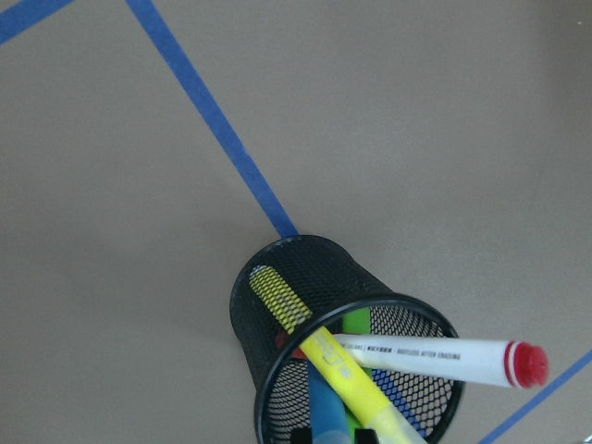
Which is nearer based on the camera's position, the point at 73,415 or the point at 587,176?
the point at 73,415

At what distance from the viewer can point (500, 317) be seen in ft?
1.01

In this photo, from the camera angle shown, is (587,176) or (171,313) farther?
(587,176)

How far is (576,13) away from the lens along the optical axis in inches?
10.44

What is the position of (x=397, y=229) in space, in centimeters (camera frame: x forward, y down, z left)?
(26.5, 0.6, -6.3)

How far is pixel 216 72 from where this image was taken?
21.2 centimetres

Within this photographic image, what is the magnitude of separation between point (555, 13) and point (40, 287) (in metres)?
0.33

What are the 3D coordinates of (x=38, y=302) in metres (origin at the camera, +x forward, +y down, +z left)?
(0.215, 0.041, 0.130)

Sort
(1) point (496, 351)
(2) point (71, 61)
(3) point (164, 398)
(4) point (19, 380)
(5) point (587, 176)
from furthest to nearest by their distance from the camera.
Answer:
(5) point (587, 176) > (3) point (164, 398) > (4) point (19, 380) > (2) point (71, 61) > (1) point (496, 351)

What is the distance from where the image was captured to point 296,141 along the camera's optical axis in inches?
9.17

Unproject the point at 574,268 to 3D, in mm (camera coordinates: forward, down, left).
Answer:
(317, 36, -208)

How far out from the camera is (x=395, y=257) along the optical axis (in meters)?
0.27

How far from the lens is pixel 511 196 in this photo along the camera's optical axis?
0.28 m

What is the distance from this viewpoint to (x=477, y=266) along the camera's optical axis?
29.0 centimetres

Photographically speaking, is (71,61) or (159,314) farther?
(159,314)

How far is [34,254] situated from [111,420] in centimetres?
10.4

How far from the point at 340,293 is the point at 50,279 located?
0.14m

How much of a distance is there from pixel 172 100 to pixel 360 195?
0.381ft

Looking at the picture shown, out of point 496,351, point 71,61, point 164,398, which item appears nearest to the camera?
point 496,351

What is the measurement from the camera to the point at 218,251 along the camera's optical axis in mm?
235

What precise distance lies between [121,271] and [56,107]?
85 mm

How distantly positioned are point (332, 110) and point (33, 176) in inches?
6.02

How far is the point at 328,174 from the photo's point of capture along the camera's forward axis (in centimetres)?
24.3
